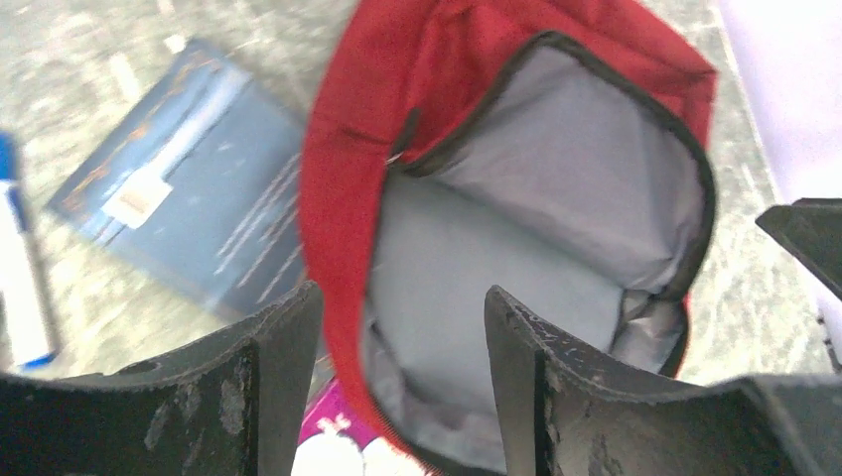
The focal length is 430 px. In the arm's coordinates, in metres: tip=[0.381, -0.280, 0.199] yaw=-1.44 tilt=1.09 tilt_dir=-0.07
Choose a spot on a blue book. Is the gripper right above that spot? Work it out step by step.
Blue book: pixel (190, 219)
Where the gripper would land: (346, 298)
Error right in the image: about -0.094 m
Error up in the image: about 0.052 m
Image right, in the arm's axes = (cos(yaw), sin(yaw)) = (cos(-1.44), sin(-1.44)) = (0.130, -0.991)
Image up, in the arm's axes = (-sin(yaw), cos(yaw)) = (0.991, 0.130)
Move = error right * image right + error up * image up = -0.094 * (0.130, -0.991) + 0.052 * (0.991, 0.130) = (0.039, 0.100) m
New position = tip + move = (0.381, -0.280) + (0.039, 0.100) = (0.420, -0.180) m
Length of the move = sqrt(0.039^2 + 0.100^2) = 0.107 m
Lined up (within 0.02 m)? 0.107 >= 0.02, so no
